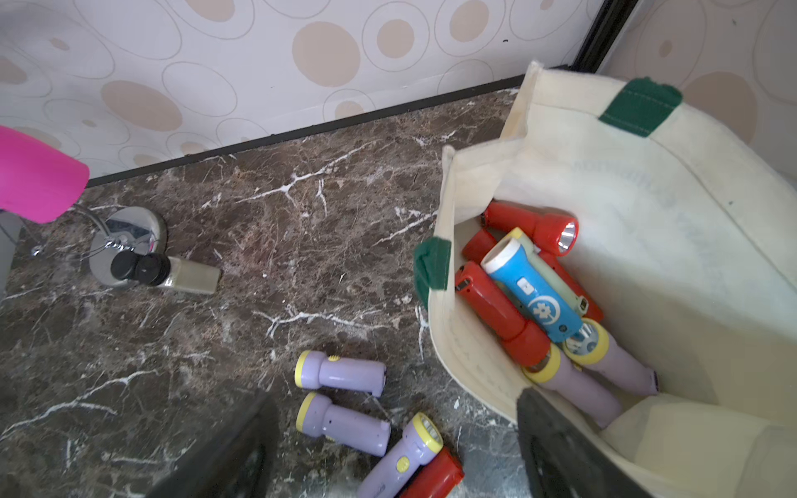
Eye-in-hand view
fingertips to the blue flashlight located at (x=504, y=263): 0.239 m
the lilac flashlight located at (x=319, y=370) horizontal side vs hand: left
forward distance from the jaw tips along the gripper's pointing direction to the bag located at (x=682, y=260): 0.153 m
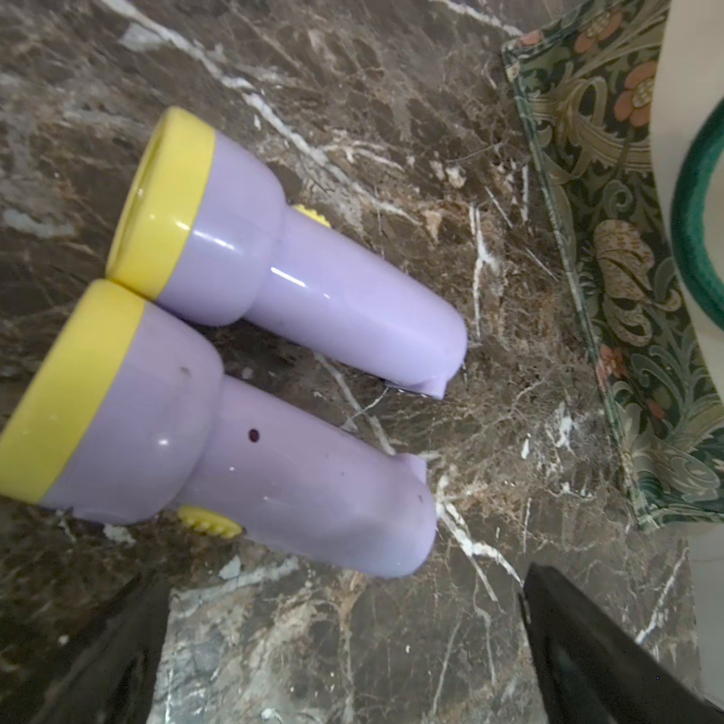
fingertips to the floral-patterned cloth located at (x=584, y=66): 0.301 m
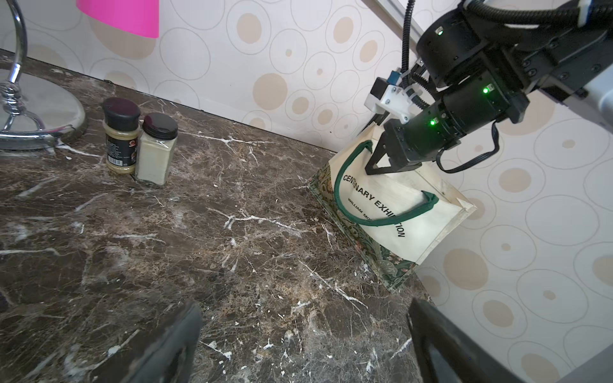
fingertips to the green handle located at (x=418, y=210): 0.332 m
